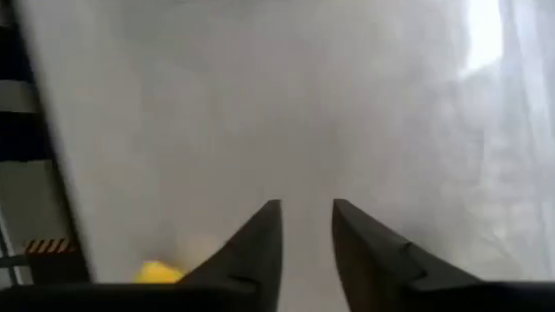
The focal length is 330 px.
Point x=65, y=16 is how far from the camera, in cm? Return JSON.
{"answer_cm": 23.9}
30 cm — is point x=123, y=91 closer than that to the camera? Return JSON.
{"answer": true}
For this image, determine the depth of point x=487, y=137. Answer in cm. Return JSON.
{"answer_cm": 17.5}
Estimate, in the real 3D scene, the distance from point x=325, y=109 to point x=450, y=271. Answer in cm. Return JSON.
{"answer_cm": 14.4}
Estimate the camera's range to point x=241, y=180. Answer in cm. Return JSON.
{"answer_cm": 21.8}
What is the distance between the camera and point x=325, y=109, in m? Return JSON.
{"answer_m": 0.196}
